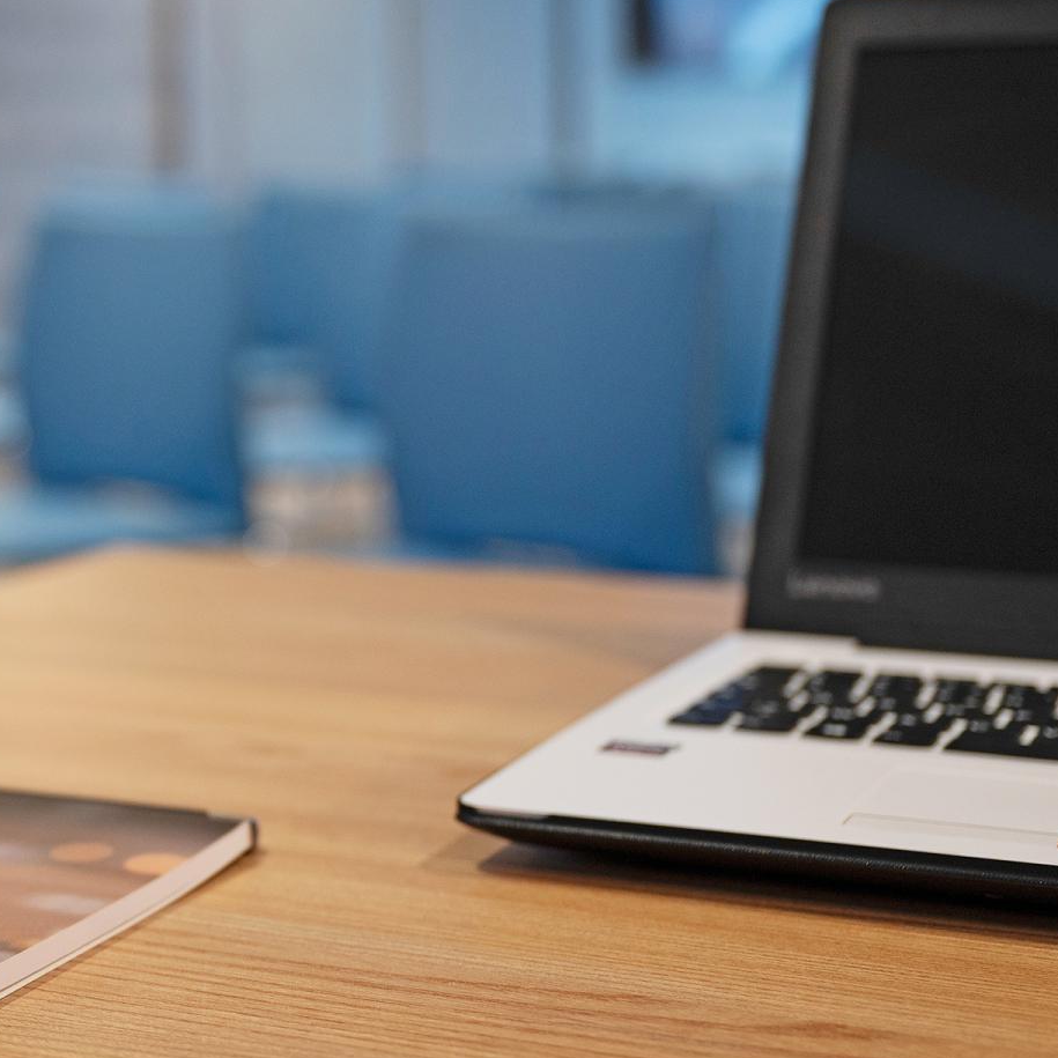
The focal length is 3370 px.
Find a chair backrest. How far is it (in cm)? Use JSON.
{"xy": [556, 384], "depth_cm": 390.0}
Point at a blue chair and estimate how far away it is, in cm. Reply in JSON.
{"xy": [90, 402], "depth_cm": 462.3}
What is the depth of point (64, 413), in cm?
465.9
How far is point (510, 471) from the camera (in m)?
3.950
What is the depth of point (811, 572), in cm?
244.0
